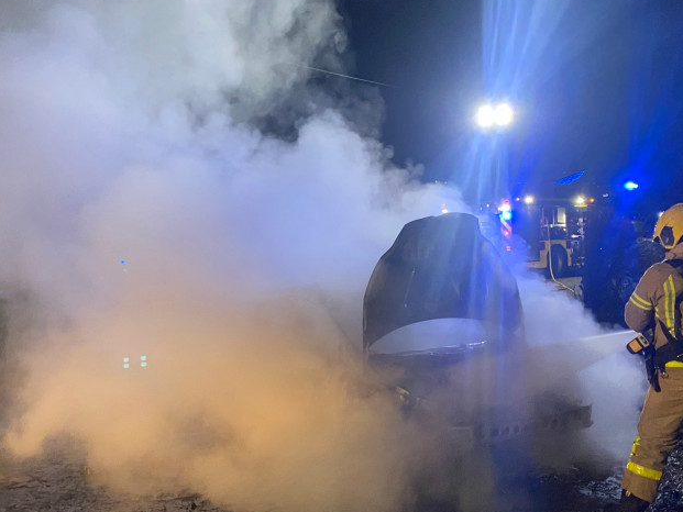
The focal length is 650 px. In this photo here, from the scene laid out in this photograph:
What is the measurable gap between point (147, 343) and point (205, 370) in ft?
2.86

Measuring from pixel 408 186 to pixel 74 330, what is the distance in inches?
172

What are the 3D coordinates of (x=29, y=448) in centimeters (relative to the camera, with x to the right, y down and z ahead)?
(-288, 178, 585)

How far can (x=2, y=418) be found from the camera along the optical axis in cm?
630

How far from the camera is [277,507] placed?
15.0 ft

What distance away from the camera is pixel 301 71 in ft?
27.6

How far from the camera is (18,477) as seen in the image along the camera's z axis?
5207 millimetres

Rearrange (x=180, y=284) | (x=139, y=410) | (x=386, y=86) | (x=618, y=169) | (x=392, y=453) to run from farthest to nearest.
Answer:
(x=618, y=169) → (x=386, y=86) → (x=180, y=284) → (x=139, y=410) → (x=392, y=453)

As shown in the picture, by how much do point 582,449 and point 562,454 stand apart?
22 centimetres

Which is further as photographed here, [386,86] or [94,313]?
[386,86]

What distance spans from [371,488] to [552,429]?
1732mm

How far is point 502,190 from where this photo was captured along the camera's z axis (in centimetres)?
1397

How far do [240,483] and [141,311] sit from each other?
2.81 m

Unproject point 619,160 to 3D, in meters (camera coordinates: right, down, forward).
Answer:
(6.83, -2.36, 16.33)

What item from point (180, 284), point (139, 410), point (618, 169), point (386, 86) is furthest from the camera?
point (618, 169)

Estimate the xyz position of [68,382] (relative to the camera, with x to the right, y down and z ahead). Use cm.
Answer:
(-283, 131, 658)

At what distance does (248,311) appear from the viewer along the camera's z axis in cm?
682

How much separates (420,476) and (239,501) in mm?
1344

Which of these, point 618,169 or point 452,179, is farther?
point 618,169

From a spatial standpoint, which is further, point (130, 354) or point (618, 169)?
point (618, 169)

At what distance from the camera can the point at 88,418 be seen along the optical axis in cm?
618

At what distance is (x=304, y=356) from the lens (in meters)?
5.98

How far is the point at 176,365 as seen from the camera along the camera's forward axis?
6.72m
